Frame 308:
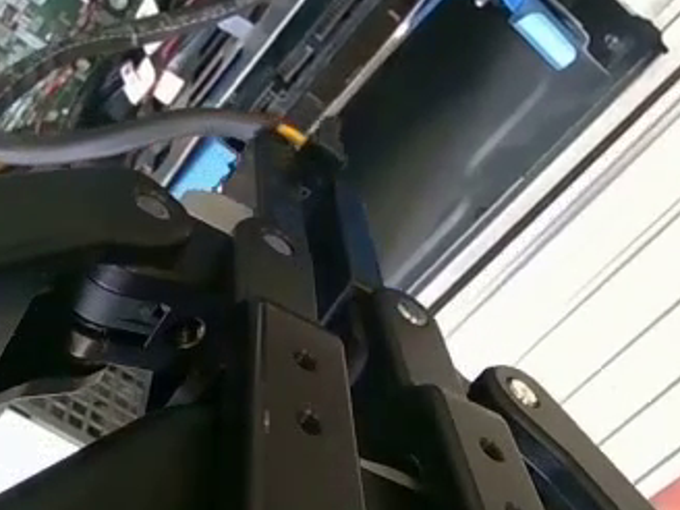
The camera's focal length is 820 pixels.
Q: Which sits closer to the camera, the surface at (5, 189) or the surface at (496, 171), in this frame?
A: the surface at (5, 189)
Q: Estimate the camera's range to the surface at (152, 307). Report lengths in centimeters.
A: 10.6 cm
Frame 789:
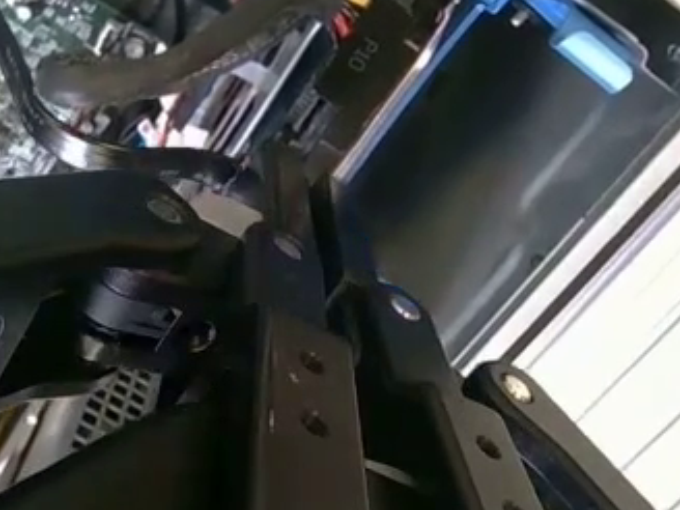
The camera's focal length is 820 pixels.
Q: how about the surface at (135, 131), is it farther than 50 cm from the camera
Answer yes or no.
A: no
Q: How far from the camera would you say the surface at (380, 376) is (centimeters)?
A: 10.8 cm
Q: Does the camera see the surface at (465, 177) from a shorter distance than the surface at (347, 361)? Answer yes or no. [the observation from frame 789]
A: no
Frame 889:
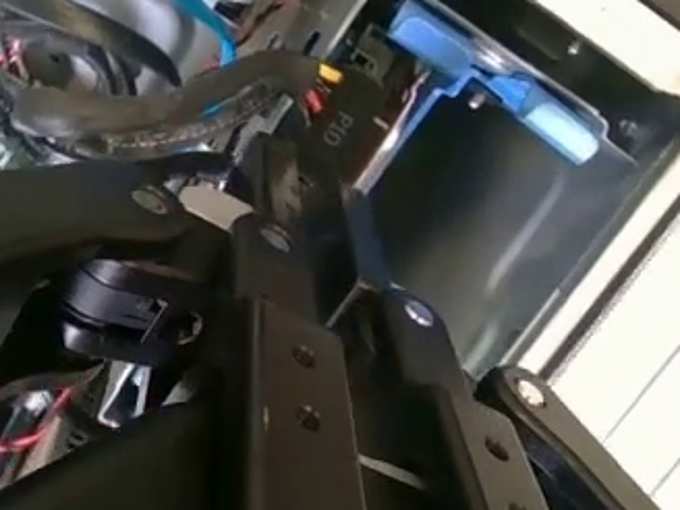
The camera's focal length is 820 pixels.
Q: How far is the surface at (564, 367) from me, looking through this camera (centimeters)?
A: 36.5 cm
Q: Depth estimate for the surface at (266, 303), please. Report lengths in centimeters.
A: 10.1 cm
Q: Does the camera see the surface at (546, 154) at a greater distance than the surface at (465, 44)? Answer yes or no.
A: yes
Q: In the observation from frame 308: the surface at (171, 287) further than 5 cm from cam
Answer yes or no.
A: yes
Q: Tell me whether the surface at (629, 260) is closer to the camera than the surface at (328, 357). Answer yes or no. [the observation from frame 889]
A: no
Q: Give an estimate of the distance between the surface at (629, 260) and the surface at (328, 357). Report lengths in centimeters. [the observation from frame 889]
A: 9.8 cm
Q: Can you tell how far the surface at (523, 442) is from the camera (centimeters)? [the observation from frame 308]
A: 11.4 cm
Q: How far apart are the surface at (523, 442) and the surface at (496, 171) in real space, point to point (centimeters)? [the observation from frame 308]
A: 12.1 cm
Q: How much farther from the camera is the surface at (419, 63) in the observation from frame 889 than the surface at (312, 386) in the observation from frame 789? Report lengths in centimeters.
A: 7.6 cm
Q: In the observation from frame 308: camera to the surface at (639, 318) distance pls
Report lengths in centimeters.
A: 42.0 cm
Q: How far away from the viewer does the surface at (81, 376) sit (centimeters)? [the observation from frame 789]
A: 10.7 cm
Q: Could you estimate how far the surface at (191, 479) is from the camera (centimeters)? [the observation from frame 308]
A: 8.0 cm
